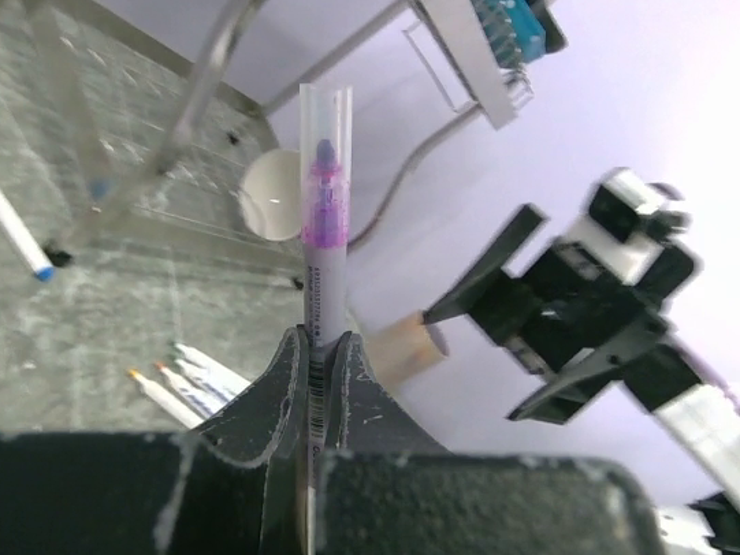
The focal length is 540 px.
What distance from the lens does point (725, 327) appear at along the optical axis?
74.5 centimetres

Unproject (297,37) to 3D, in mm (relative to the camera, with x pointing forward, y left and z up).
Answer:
(866, 118, 391)

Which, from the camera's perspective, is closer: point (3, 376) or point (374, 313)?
point (3, 376)

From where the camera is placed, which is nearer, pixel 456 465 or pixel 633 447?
pixel 456 465

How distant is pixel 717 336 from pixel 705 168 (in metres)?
0.234

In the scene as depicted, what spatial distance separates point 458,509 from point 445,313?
35.6cm

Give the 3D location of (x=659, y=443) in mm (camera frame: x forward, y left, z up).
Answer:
(781, -419, -241)

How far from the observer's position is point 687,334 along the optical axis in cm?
76.1

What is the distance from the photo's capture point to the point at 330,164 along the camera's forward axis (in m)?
0.122

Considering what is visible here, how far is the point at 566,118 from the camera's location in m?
0.824

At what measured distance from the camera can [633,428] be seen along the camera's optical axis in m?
0.793

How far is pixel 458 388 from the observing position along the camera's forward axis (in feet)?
2.919

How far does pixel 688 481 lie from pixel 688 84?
563mm

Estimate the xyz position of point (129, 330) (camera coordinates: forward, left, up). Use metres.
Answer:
(0.450, 0.206, -0.045)

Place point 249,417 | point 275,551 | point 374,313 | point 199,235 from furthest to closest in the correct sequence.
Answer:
point 374,313, point 199,235, point 249,417, point 275,551

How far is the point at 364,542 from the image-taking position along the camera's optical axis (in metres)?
0.030

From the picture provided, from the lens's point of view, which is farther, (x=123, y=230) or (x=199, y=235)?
(x=199, y=235)

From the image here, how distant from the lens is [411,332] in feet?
2.557

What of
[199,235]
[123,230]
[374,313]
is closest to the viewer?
[123,230]

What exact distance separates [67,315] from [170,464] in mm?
432

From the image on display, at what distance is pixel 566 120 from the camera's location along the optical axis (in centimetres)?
82.4

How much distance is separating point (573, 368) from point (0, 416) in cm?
36.4

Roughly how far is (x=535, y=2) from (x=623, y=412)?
0.583 metres
